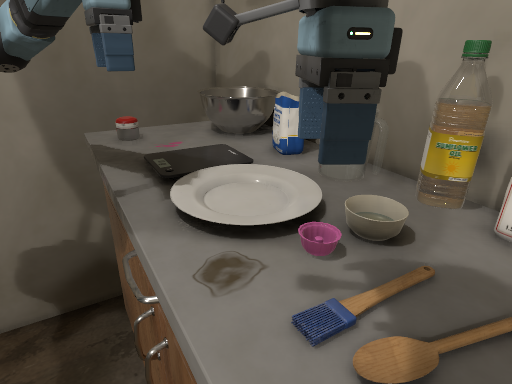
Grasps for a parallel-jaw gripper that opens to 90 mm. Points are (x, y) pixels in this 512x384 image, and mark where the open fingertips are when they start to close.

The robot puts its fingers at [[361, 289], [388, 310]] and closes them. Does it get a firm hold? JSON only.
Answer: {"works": true}

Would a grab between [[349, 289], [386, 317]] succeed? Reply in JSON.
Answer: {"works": true}

